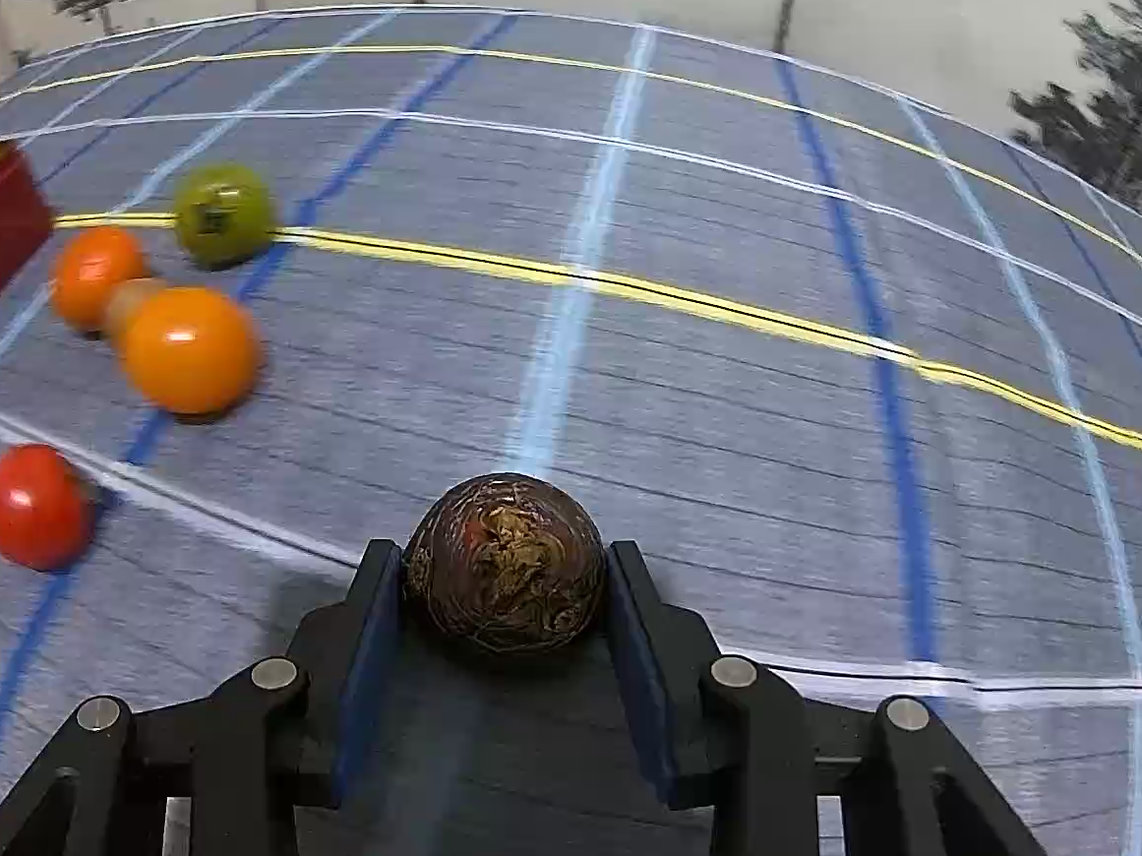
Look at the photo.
To grasp the dark brown fruit at [507, 553], the gripper must open about 3.7 cm.
